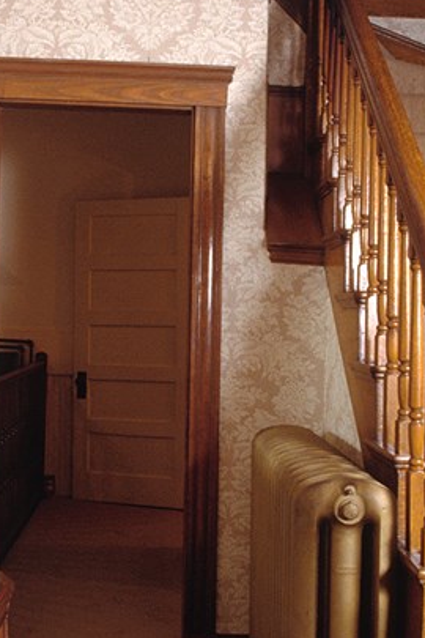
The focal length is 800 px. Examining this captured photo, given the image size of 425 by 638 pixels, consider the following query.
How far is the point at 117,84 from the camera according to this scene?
3.17 m

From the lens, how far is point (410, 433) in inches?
76.5

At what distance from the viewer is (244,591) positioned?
124 inches

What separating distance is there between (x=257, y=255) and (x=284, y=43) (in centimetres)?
119

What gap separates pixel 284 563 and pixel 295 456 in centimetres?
34

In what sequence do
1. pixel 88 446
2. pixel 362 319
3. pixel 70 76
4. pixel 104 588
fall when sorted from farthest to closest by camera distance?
1. pixel 88 446
2. pixel 104 588
3. pixel 70 76
4. pixel 362 319

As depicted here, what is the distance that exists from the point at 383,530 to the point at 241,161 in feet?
5.79

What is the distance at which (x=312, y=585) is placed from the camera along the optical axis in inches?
73.9

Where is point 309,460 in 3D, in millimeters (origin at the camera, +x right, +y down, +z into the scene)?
(267, 395, 2218)

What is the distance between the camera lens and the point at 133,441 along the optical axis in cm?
598

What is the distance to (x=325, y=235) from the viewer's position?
3.06 metres

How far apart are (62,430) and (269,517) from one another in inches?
162

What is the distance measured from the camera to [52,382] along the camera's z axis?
6.27 m

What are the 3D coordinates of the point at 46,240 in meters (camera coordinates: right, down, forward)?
(-1.33, -0.63, 6.38)

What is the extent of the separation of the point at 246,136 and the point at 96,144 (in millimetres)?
3373

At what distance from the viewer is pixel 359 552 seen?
188 centimetres

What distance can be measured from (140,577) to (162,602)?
407 millimetres

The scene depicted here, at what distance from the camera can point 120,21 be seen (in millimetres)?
3182

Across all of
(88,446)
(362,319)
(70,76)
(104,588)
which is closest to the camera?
(362,319)

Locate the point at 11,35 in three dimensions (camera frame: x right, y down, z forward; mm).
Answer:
(-798, -1120, 3176)

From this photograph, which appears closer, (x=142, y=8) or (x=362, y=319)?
(x=362, y=319)

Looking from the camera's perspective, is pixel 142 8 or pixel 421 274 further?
pixel 142 8
